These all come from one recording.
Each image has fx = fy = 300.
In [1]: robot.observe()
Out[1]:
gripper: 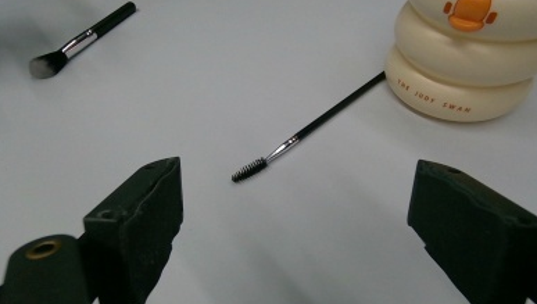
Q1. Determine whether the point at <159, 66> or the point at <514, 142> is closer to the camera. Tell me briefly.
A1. The point at <514, 142> is closer to the camera.

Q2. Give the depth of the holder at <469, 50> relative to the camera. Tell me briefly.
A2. Somewhere near 7.0 in.

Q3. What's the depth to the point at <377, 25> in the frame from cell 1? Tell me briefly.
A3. The depth is 12.4 in.

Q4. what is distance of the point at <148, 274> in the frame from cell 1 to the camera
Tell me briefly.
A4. Roughly 2.9 in from the viewpoint.

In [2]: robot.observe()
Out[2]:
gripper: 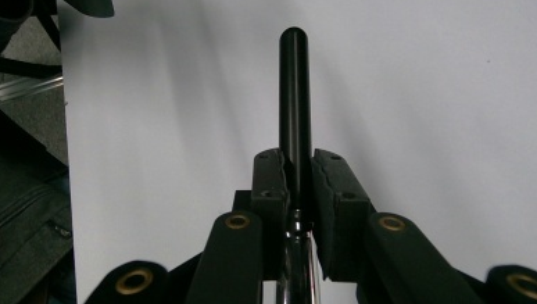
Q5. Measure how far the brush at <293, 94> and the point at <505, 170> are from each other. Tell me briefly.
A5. Roughly 6.3 in in a straight line.

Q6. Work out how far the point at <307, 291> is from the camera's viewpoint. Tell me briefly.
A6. About 3.1 in.

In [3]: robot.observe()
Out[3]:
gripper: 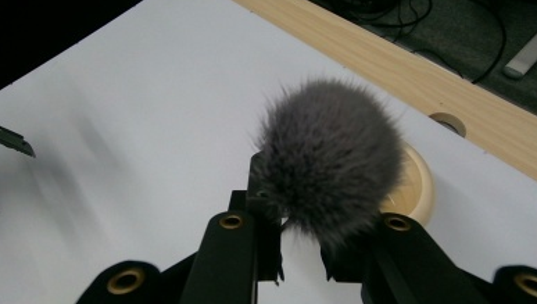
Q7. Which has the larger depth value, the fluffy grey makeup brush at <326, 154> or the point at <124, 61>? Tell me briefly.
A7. It's the point at <124, 61>.

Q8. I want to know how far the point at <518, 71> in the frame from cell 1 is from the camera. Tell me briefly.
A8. The depth is 7.1 in.

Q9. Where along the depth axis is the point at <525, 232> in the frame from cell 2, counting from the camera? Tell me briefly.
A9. Its depth is about 6.5 in.

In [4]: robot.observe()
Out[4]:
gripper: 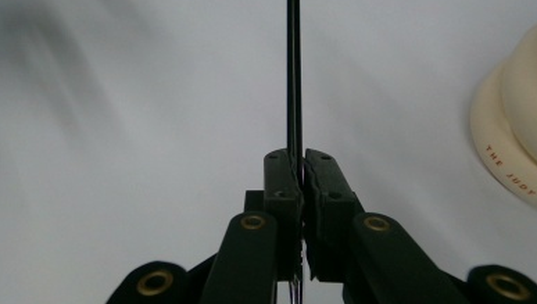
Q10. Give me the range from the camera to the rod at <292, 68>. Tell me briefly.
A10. The camera is 4.1 in from the rod at <292, 68>.

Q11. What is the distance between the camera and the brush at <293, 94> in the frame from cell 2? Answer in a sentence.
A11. The camera is 3.7 in from the brush at <293, 94> in the frame from cell 2.

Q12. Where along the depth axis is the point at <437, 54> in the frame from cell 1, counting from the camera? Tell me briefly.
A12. Estimated at 7.5 in.

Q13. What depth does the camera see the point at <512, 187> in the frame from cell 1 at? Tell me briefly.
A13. I'd say 7.2 in.

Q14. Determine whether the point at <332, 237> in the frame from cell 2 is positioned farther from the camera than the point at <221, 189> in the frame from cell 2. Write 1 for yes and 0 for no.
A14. 0

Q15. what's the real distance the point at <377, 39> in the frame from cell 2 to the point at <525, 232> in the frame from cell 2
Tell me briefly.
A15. Around 6.0 in.

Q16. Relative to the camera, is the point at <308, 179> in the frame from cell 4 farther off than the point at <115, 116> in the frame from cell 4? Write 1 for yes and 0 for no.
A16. 0

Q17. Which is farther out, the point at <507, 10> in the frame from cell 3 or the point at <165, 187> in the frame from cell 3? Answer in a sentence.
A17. The farther one is the point at <507, 10> in the frame from cell 3.

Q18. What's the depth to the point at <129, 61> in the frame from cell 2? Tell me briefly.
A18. I'd say 9.8 in.

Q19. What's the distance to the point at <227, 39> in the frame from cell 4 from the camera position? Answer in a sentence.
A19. The camera is 9.3 in from the point at <227, 39> in the frame from cell 4.

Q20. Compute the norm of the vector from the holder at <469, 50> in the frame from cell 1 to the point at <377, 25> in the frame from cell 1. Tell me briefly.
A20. I get 6.1 in.

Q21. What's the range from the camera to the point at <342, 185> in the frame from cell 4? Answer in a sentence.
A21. The camera is 3.2 in from the point at <342, 185> in the frame from cell 4.

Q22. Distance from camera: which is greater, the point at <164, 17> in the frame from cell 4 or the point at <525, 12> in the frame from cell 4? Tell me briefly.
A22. the point at <164, 17> in the frame from cell 4

